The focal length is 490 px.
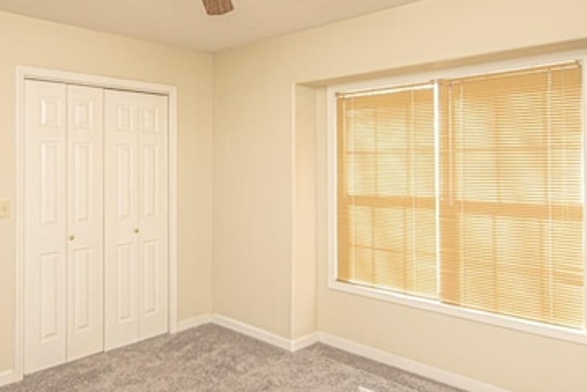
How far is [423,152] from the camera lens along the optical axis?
3.56 m

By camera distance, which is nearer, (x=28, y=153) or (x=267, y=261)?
(x=28, y=153)

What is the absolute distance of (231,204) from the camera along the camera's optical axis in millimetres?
4347

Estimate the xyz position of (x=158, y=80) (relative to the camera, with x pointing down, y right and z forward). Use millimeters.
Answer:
(-984, -1154, 3940)

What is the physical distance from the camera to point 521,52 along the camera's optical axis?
2.96 meters

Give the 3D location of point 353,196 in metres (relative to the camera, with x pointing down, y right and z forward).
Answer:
(-0.01, 0.45, 3.95)

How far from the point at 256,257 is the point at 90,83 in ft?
6.46

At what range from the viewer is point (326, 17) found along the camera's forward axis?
11.1 feet

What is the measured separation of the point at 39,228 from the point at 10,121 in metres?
0.79

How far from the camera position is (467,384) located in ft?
11.1

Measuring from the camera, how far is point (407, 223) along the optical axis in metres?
3.70

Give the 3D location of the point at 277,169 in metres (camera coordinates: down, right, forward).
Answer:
(-0.22, -0.15, 3.98)

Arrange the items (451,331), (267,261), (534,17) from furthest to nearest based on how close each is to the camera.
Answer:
(267,261) > (451,331) > (534,17)

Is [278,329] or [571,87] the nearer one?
[571,87]

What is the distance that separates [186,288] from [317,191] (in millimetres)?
1463

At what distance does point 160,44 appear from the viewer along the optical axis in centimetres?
393

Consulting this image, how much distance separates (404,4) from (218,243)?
8.30 ft

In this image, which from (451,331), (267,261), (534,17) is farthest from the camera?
(267,261)

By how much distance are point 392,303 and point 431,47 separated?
1.81m

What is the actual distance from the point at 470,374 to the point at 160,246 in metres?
2.47

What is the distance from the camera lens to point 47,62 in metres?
3.18

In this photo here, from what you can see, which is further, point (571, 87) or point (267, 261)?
point (267, 261)

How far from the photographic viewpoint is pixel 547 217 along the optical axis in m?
3.13
